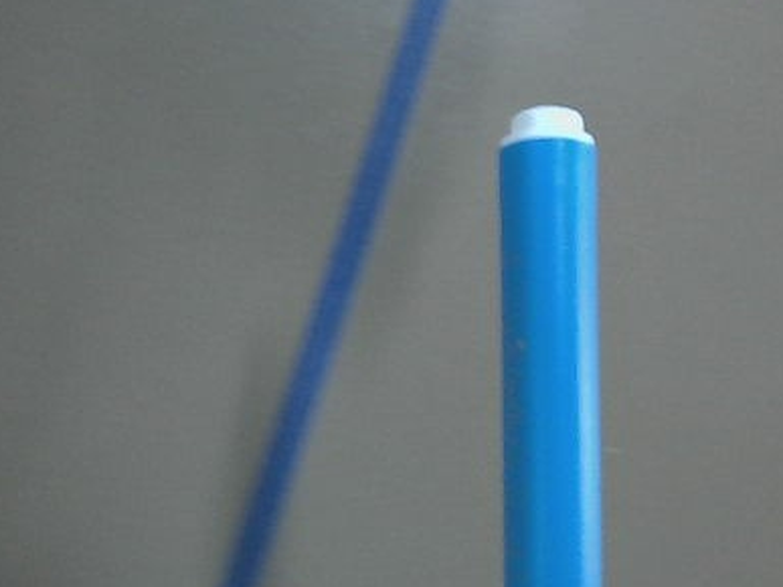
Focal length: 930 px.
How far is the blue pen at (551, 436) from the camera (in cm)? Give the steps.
Actual size ≈ 1.4 cm
Edge pixels: (505, 437), (600, 436)
Size in pixels = √((600 − 505)² + (437 − 436)²) = 95 px
Distance from the camera = focal length × actual size ÷ size in pixels = 930 × 1.4 ÷ 95 = 13.7 cm
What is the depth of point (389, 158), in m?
0.278
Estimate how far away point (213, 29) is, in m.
0.265
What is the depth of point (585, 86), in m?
0.292
